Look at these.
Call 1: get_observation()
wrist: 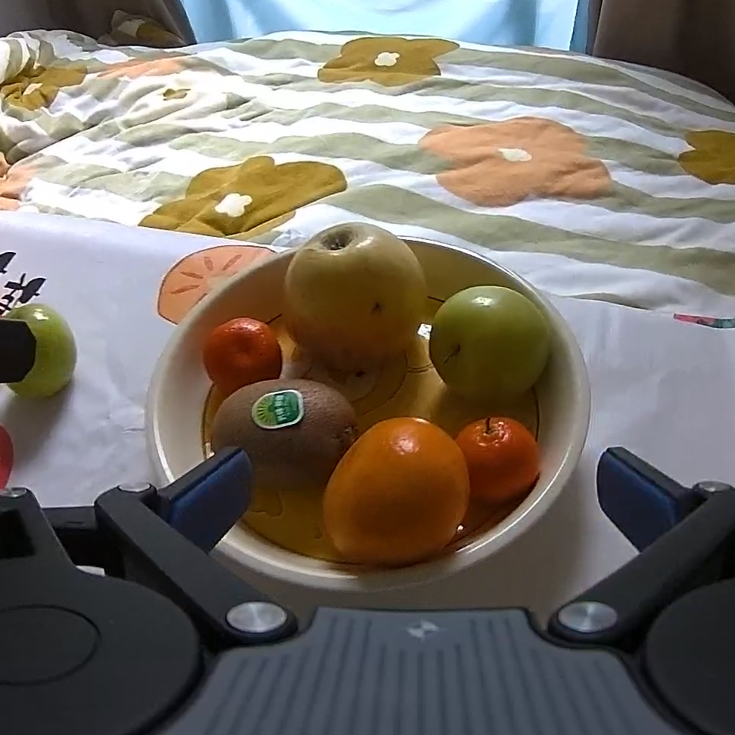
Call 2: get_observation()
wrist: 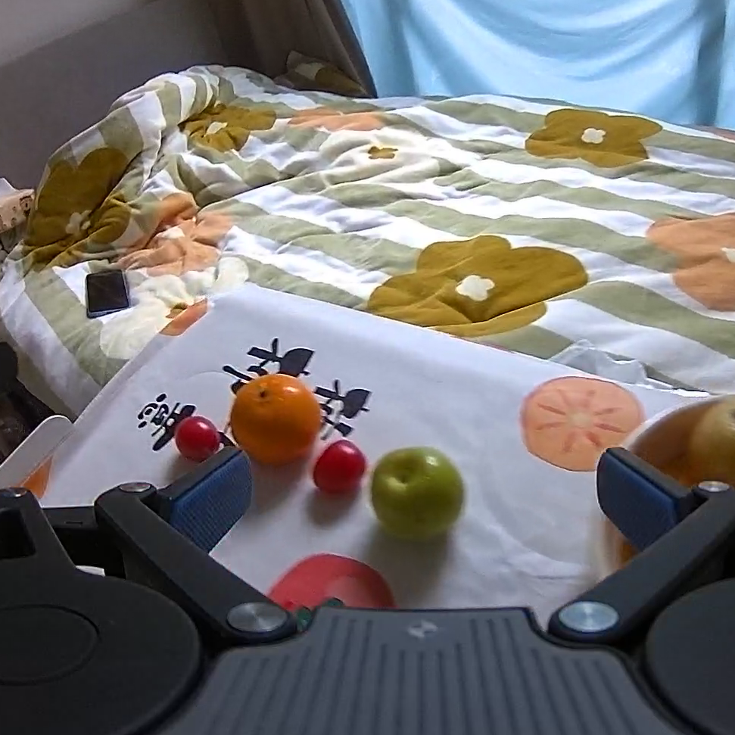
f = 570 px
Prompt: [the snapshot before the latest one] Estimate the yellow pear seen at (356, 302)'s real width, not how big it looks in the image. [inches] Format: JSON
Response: {"answer_in": 2.7}

